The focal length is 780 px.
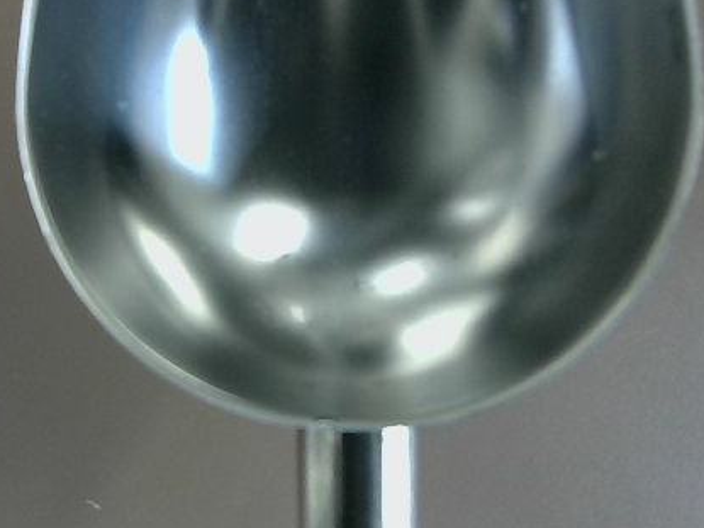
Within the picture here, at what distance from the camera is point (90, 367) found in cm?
28.2

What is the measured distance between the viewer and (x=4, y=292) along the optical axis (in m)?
0.277

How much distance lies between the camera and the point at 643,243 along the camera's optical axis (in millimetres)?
122

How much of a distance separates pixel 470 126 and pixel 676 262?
0.212m

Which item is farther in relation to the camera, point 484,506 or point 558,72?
point 484,506

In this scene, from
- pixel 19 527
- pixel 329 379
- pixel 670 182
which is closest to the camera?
pixel 329 379

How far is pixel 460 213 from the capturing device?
4.67 inches

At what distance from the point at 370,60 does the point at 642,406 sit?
0.230 m

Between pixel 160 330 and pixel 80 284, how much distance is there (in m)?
0.014

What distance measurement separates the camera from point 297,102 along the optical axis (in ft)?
0.392

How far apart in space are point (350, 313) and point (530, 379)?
0.093 ft

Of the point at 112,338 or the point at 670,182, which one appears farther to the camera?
the point at 112,338

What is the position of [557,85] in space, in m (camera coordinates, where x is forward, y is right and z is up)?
(0.122, 0.031, 0.027)

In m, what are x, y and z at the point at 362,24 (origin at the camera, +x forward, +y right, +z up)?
(0.121, 0.001, 0.037)

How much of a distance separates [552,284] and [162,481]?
21.1cm

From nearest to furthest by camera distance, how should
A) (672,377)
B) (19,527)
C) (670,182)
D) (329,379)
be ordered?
(329,379) < (670,182) < (19,527) < (672,377)

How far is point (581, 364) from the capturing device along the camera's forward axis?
30.3 centimetres

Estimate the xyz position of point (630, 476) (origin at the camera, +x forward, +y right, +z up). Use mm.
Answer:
(307, 104, -80)

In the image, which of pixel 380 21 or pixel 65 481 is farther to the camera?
pixel 65 481

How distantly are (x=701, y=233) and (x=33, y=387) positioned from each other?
255mm

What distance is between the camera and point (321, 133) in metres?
0.120

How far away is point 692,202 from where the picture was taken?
30.5cm

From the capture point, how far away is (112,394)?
0.930 feet
